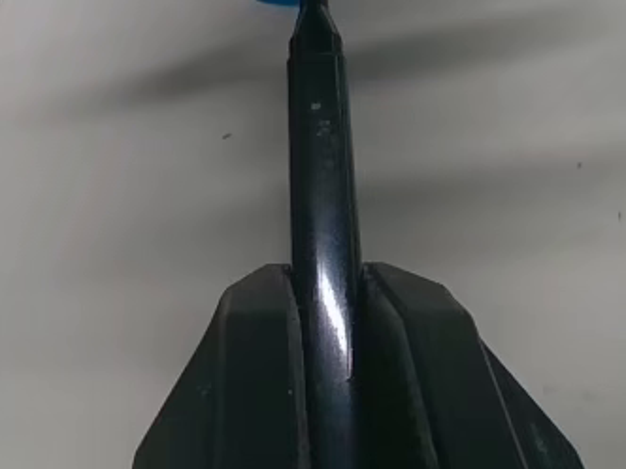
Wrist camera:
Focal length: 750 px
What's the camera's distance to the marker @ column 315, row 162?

~10.4 centimetres.

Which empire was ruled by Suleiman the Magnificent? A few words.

The Ottoman Empire

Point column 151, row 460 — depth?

~6.7 centimetres.

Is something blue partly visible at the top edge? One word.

Yes

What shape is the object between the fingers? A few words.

Long, thin, tapering at one end

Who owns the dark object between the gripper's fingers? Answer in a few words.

Can't tell from the photo

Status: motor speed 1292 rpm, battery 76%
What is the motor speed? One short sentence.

The motor speed is 1292 rpm.

